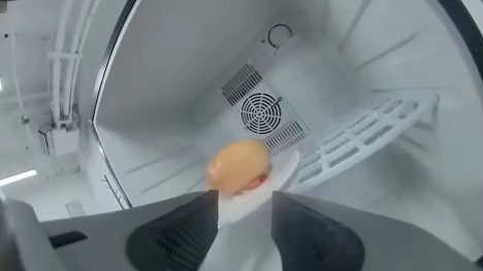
Which lies at the greater depth: the fan vent or the food?
The fan vent
gripper aperture needed for the fan vent?
8.2 centimeters
